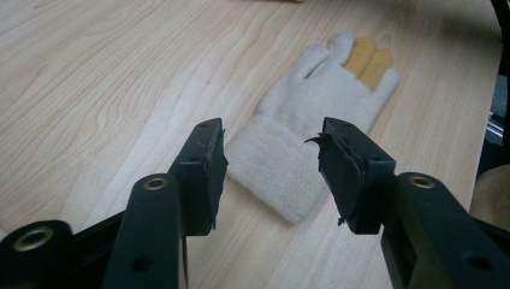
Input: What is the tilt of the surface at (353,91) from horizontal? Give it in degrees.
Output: 20
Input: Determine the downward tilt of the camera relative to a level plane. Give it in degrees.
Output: 62
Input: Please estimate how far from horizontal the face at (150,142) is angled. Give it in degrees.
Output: 0
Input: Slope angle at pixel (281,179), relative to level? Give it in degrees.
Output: 4
